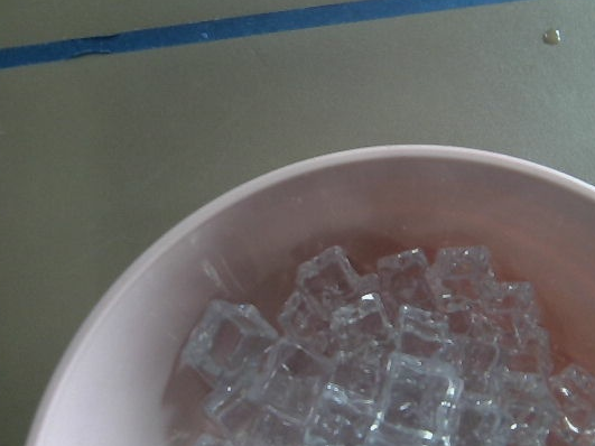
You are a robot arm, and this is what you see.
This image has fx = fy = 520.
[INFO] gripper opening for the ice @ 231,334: 31 mm
